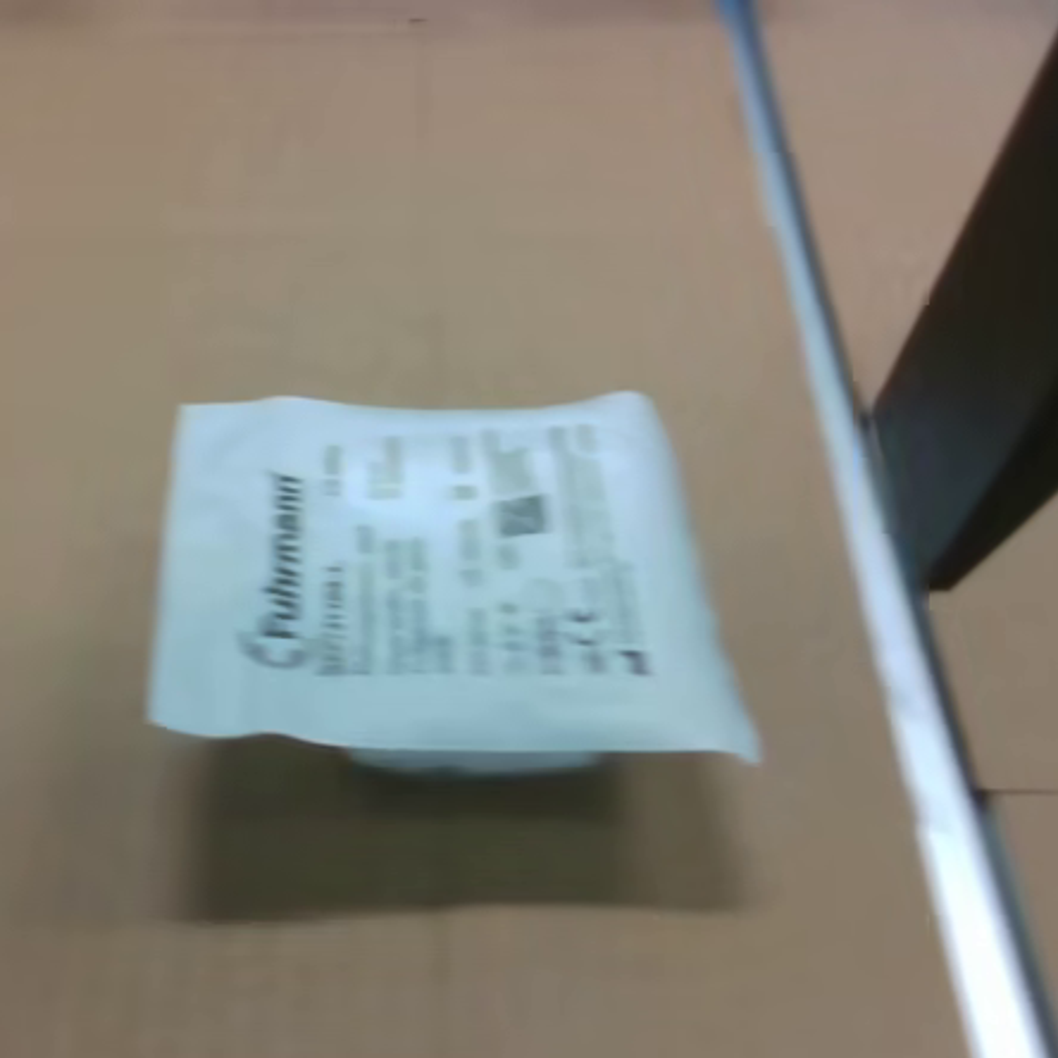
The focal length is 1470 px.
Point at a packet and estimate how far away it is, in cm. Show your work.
Position in the image: (442, 587)
Edges: (160, 589), (701, 578)
Span in the image = √((701 - 160)² + (589 - 578)²) = 541 px
Real span ≈ 8.6 cm
Depth = focal length · real span / span in the image = 1470 · 8.6 / 541 = 23.4 cm
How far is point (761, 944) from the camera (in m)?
0.220
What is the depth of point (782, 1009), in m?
0.213
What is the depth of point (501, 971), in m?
0.219
